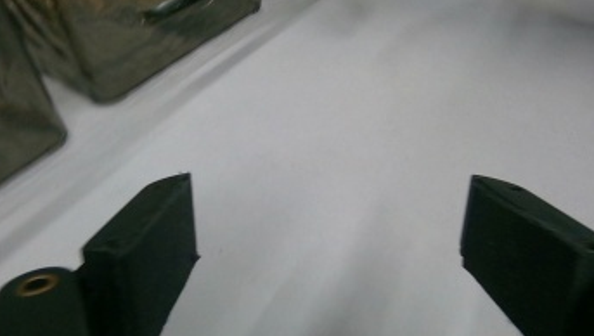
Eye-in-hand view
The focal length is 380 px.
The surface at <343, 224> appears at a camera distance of 0.165 m.
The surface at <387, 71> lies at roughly 0.246 m from the camera.
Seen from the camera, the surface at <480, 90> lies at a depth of 0.241 m.
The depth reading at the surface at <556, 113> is 0.232 m.
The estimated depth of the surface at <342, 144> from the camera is 0.198 m.
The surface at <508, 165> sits 0.198 m from the camera.
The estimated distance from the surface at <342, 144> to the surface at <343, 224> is 0.049 m.
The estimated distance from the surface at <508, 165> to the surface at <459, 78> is 0.076 m.
